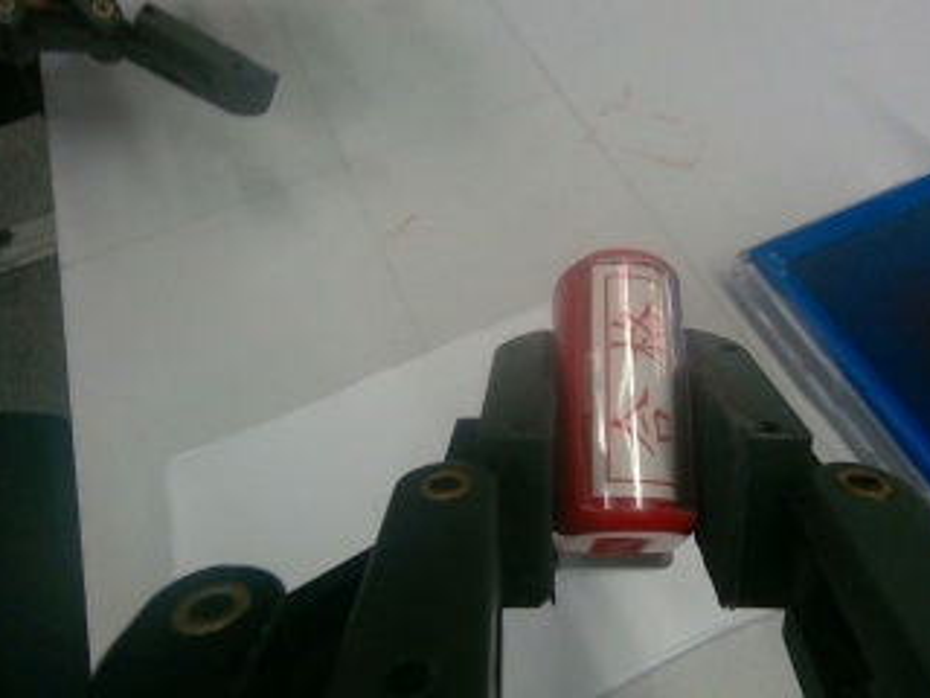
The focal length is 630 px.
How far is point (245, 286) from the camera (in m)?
0.216
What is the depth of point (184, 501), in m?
0.177
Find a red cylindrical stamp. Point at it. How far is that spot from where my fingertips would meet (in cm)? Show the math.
Where the fingertips would meet: pixel (609, 385), depth ≈ 11.2 cm
Red cylindrical stamp: pixel (623, 396), depth ≈ 8.9 cm
Forward = object depth − fingertip depth = 8.9 − 11.2 = -2.3 cm
Right of the fingertips ≈ 0.0 cm
Down from the fingertips ≈ 0.0 cm
Total distance = √(forward² + right² + down²) = √((-2.3)² + 0.0² + 0.0²) = 2.3 cm
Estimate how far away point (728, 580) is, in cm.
7.7
